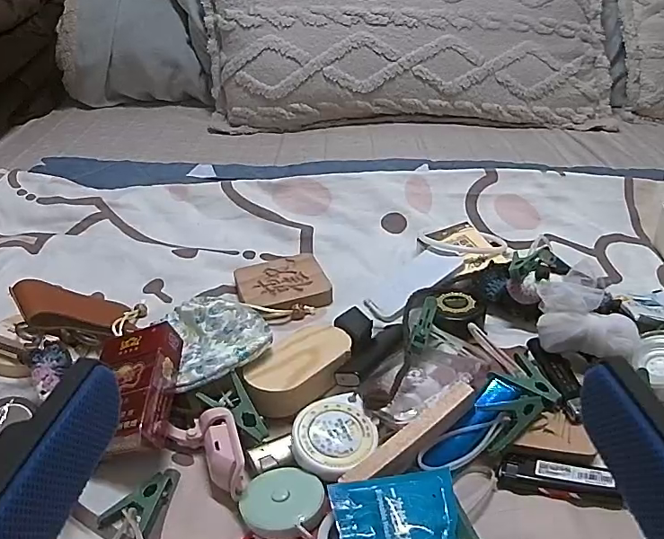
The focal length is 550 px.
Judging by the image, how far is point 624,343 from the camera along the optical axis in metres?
0.331

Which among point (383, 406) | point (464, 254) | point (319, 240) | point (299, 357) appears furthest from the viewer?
point (319, 240)

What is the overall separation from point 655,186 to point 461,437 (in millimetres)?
412

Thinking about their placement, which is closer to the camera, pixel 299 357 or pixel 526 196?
pixel 299 357

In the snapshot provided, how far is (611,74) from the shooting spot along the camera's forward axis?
0.824m

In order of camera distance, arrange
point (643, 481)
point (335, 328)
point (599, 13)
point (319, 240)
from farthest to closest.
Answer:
point (599, 13) → point (319, 240) → point (335, 328) → point (643, 481)

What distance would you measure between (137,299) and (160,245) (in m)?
0.075

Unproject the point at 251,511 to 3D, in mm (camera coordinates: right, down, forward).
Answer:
(-45, 136, 285)

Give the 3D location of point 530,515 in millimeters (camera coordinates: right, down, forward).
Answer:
(111, 144, 281)

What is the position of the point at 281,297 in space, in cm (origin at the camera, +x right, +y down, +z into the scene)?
(-4.1, 2.3, 44.8)

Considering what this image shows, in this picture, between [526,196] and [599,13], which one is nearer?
[526,196]

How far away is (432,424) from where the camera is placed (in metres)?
0.308

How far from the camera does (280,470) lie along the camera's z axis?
311mm

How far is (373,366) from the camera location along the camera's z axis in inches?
14.67

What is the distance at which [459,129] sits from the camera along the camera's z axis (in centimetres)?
81.0

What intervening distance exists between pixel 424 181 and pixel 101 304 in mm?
335

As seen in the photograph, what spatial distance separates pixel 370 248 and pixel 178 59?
55.1cm

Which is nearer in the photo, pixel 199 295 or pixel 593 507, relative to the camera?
pixel 593 507

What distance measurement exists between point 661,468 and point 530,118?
32.80 inches

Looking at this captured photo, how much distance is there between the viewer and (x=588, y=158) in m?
0.719

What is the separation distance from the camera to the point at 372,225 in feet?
1.749

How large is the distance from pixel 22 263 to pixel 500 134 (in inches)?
26.71

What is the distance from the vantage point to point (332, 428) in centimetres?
32.0
